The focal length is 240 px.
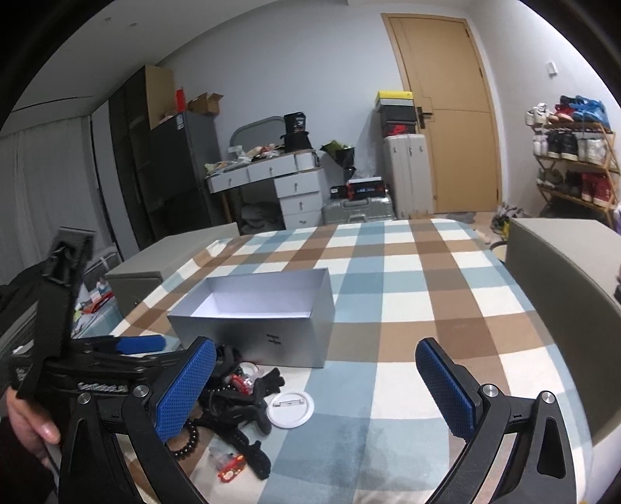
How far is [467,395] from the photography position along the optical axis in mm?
62

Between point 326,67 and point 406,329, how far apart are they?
231.9cm

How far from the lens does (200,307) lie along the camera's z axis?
0.989 ft

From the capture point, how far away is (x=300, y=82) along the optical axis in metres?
1.70

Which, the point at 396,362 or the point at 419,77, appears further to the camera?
the point at 419,77

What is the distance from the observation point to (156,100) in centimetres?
160.2

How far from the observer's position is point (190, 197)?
1.88 m

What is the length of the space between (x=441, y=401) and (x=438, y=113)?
7.757 ft

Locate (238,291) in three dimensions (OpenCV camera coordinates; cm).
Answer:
(-10.9, 3.1, 32.0)

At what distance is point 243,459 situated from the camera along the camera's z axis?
0.426ft

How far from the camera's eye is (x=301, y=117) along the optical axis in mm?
1526

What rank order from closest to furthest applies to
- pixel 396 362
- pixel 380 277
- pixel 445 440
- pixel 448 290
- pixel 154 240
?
pixel 445 440 → pixel 396 362 → pixel 448 290 → pixel 380 277 → pixel 154 240

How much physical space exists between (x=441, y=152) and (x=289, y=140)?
1353mm

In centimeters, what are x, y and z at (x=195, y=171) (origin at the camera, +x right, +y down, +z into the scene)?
(-105.6, -84.8, 175.8)

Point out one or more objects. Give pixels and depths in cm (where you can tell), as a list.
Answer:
- white round badge [289,408]: 18.2 cm
- shoe rack [581,162]

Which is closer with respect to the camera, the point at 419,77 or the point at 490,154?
the point at 419,77

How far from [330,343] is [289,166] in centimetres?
165.0

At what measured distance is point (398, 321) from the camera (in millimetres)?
263
